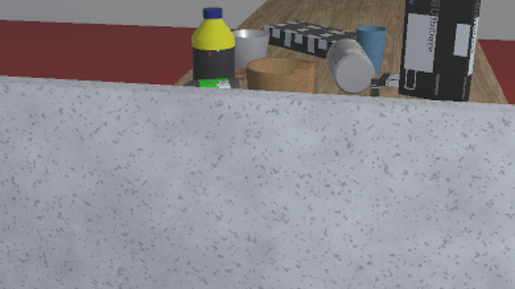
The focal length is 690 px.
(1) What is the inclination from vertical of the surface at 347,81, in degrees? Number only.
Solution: 0
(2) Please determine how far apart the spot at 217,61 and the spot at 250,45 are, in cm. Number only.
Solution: 20.2
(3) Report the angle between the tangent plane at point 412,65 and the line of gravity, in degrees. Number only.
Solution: 0
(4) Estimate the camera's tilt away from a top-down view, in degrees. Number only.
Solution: 69
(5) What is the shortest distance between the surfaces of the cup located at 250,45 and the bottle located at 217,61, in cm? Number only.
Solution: 13.5
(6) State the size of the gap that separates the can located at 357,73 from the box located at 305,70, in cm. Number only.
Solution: 3.8
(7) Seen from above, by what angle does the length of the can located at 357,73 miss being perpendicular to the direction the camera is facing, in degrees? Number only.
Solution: 90
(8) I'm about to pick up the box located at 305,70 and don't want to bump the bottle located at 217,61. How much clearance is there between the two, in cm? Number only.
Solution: 9.9
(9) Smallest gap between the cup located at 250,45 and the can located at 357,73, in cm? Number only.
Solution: 11.8
